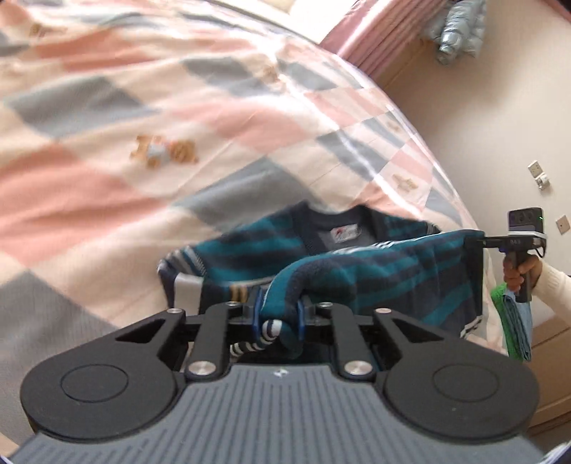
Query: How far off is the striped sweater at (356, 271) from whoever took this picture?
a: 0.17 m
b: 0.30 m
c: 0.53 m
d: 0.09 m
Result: a
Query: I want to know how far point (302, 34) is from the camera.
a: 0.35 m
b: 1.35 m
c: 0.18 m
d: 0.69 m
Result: b
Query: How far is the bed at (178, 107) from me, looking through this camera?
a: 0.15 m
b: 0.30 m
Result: b
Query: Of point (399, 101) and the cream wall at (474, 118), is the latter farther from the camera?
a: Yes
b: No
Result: b
